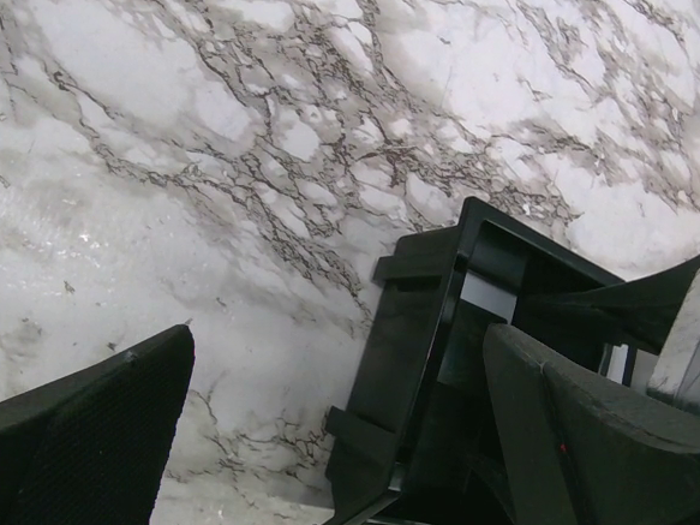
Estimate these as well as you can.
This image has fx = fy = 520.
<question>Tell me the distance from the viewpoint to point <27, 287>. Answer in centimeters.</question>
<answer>About 23.5 centimeters.</answer>
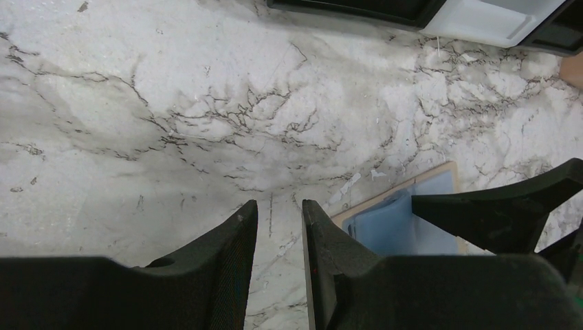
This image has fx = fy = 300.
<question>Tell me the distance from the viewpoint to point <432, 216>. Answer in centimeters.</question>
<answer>About 25.3 centimeters.</answer>
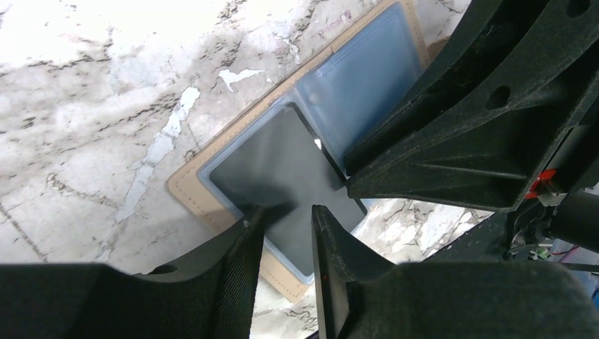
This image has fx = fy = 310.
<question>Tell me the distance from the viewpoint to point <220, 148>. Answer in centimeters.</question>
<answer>About 14.0 centimeters.</answer>
